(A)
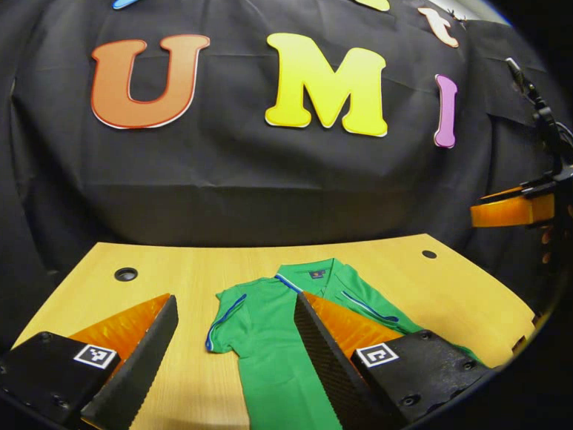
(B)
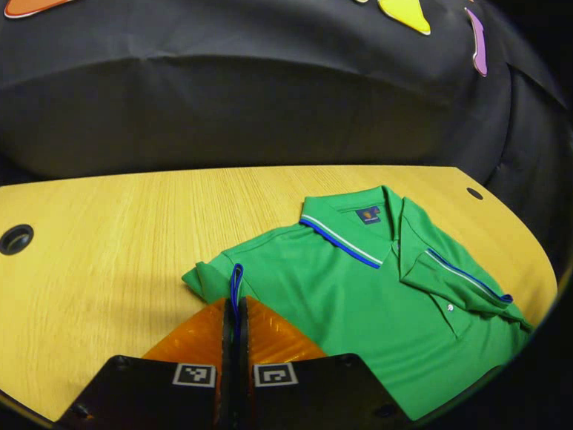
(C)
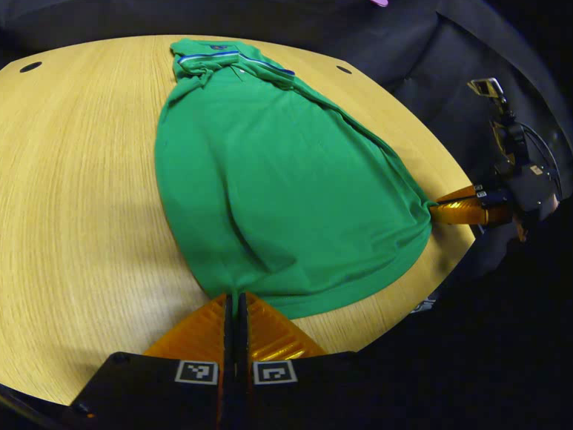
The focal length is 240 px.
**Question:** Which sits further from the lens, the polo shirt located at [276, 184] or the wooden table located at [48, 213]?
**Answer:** the polo shirt

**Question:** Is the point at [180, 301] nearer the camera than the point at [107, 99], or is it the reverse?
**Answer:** the point at [180, 301]

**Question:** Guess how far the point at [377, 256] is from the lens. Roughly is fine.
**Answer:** ~21 cm

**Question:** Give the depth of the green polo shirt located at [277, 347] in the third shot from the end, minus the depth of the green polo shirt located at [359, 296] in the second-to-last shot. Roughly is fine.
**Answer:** 11 cm

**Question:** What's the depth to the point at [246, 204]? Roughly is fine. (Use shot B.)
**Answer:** ~25 cm

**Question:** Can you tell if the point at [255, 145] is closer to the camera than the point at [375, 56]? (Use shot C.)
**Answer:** yes

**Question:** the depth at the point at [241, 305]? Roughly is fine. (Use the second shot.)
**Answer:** ~13 cm

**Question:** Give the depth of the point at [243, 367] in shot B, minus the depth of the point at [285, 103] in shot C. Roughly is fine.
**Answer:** -22 cm

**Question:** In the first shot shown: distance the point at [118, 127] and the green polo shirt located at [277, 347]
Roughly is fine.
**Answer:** ~59 cm

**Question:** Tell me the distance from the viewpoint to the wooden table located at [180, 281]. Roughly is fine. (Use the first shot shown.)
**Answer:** ~42 cm

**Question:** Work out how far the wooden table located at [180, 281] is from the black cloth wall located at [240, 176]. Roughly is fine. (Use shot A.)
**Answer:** ~29 cm

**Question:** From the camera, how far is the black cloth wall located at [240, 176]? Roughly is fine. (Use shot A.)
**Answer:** ~52 cm

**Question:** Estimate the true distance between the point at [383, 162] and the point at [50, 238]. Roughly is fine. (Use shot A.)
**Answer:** ~99 cm

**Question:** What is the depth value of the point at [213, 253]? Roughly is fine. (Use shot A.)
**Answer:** ~54 cm

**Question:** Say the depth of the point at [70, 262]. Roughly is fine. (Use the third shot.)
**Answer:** ~10 cm

